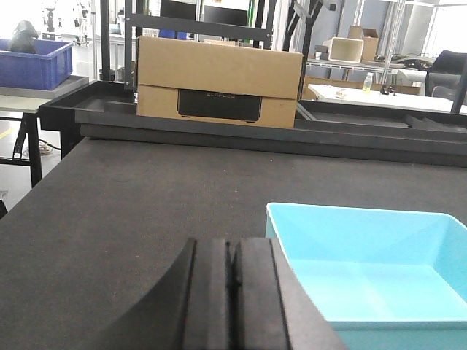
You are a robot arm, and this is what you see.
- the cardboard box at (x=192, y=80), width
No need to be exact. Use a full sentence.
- To fit around the cardboard box at (x=192, y=80), the fingers should spread 21 cm.
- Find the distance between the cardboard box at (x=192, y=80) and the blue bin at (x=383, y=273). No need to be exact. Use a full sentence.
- A string stretched from the cardboard box at (x=192, y=80) to the blue bin at (x=383, y=273) would measure 69 cm.
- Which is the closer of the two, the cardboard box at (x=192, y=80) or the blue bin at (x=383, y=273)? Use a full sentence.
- Measured from the camera, the closer of the cardboard box at (x=192, y=80) and the blue bin at (x=383, y=273) is the blue bin.
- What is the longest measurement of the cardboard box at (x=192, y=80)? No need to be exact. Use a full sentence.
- The overall length of the cardboard box at (x=192, y=80) works out to 45 cm.
